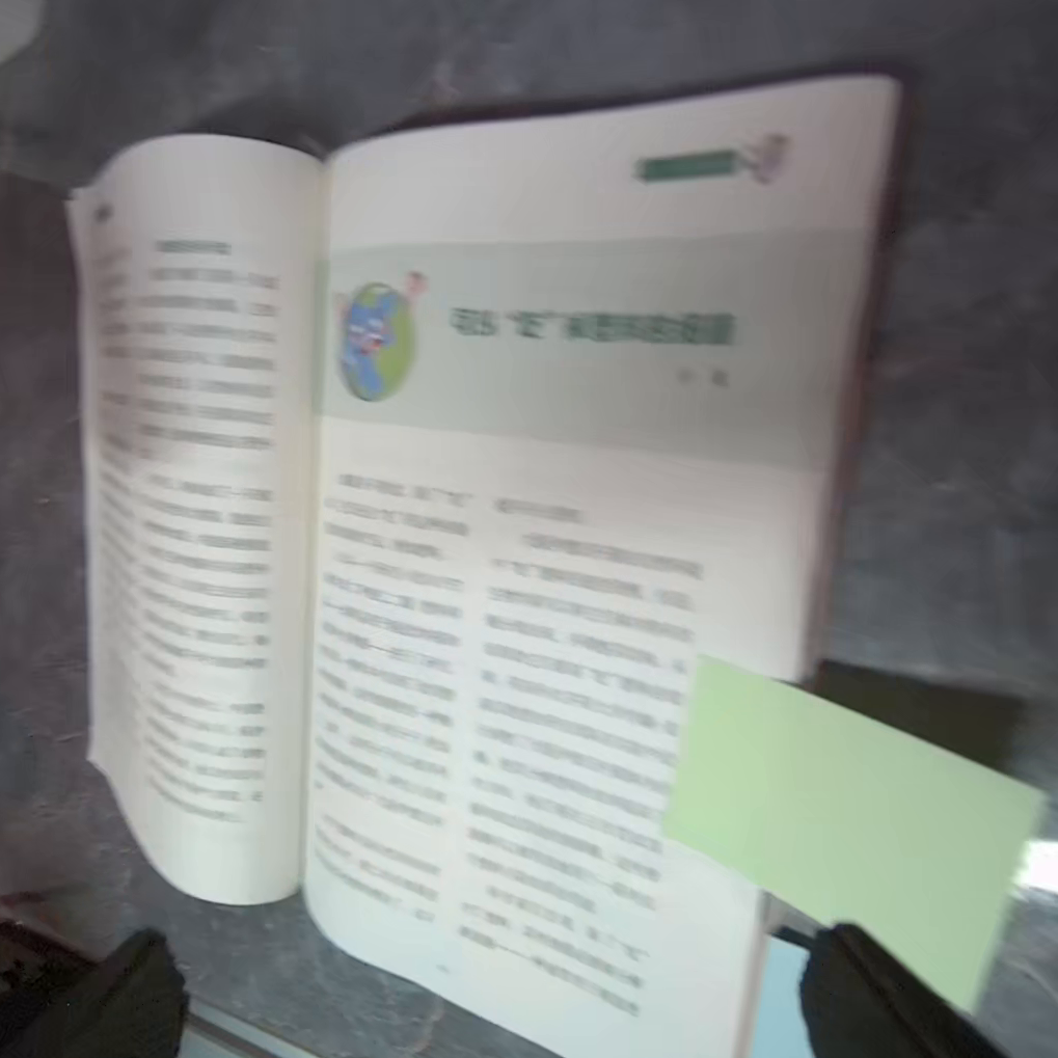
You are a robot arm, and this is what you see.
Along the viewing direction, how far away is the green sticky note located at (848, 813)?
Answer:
It's roughly 18cm from the lens.
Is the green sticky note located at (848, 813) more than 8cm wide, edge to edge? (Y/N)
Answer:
N.
